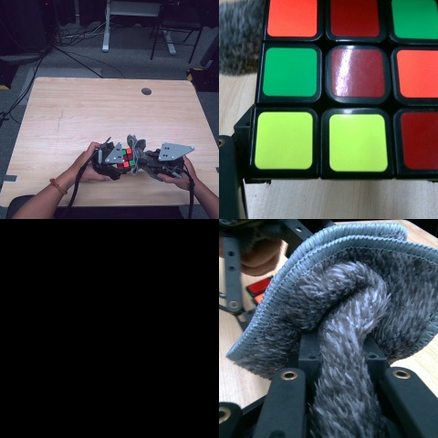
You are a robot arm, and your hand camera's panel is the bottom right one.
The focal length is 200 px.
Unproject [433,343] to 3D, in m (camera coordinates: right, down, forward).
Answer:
(0.141, 0.020, 0.278)

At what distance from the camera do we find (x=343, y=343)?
0.253 feet

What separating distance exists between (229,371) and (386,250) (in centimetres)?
19.3

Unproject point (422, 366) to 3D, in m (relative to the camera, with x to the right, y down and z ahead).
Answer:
(0.114, 0.046, 0.249)

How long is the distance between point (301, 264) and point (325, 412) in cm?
5.6

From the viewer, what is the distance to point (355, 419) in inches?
2.54

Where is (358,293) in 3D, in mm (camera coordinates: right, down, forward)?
(13, -15, 84)

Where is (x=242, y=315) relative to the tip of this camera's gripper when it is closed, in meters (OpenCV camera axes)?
(-0.058, -0.015, 0.014)

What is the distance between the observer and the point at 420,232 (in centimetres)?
55.6

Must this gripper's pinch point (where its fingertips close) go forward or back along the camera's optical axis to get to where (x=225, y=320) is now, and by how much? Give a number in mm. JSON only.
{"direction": "forward", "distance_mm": 134}

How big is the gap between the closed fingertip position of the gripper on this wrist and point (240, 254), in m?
0.088

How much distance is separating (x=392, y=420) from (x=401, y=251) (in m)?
0.062

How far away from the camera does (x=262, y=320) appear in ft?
0.280

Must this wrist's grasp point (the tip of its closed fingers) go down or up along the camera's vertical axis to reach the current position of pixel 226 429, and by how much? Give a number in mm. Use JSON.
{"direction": "down", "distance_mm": 20}

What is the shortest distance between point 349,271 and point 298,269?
0.020m

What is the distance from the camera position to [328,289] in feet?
0.263

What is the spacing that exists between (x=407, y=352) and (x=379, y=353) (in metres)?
0.025

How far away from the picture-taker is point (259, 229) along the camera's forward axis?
0.136m

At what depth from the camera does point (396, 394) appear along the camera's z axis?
0.062 m

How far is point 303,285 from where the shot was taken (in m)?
0.080

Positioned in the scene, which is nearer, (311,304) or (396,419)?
(396,419)

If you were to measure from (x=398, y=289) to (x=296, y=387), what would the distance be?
5.8cm

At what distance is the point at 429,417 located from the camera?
5.2 cm

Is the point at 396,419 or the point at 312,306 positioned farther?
the point at 312,306
